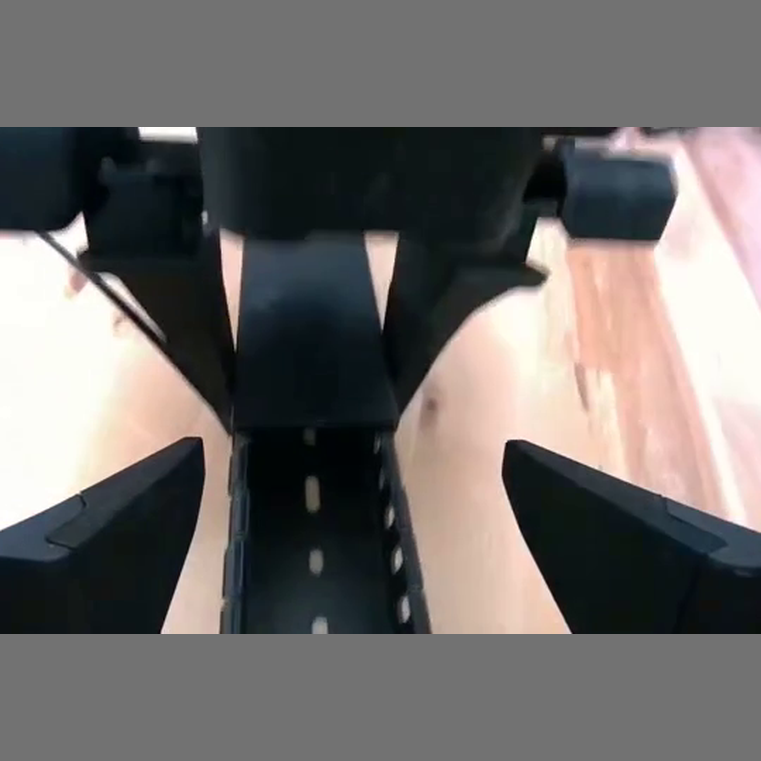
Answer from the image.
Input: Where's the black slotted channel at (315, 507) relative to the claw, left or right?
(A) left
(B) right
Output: (A) left
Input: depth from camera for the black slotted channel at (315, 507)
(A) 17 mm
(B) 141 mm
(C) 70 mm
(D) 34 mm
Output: (B) 141 mm
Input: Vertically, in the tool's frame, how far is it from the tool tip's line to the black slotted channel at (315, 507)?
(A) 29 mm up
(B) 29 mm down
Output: (B) 29 mm down
